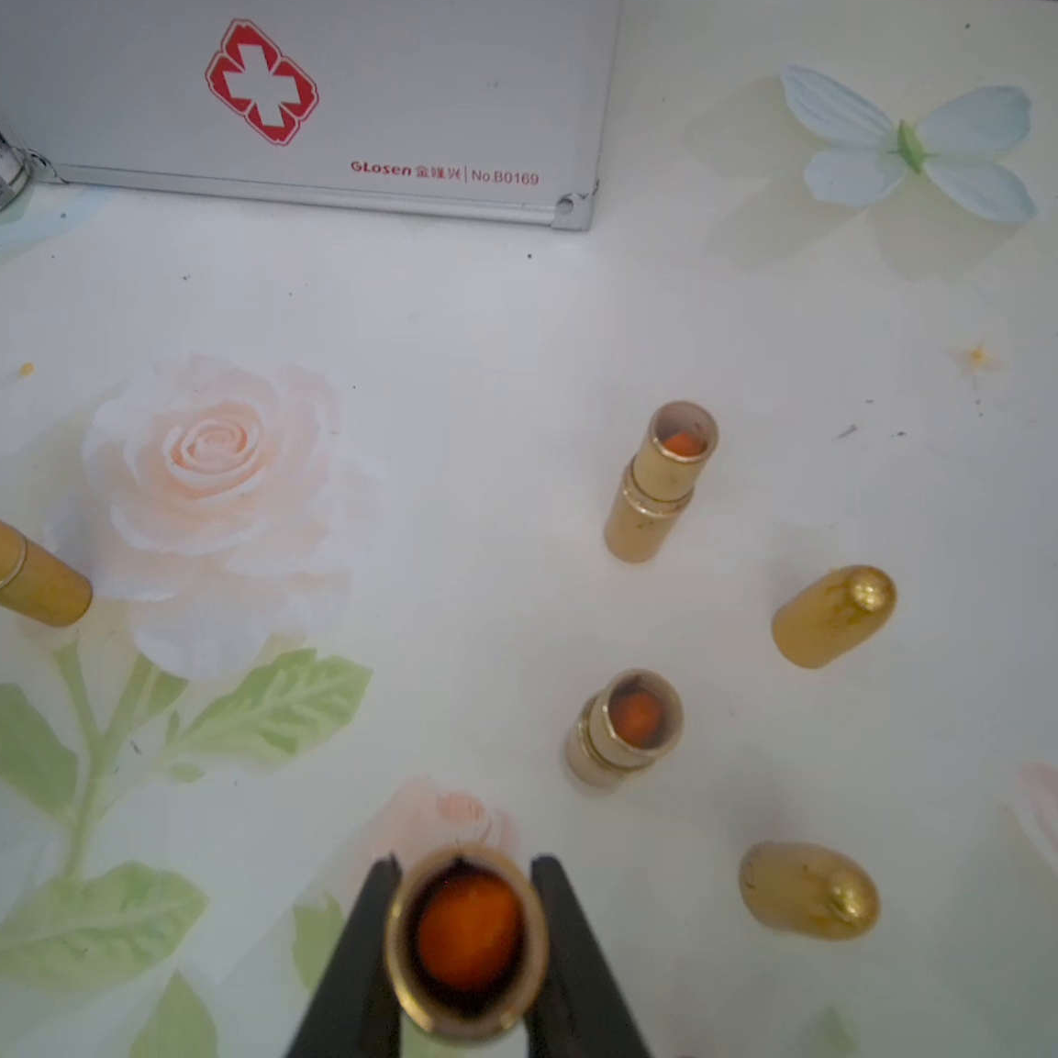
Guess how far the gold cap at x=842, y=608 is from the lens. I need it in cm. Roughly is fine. 16 cm
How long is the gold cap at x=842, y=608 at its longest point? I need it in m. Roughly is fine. 0.04 m
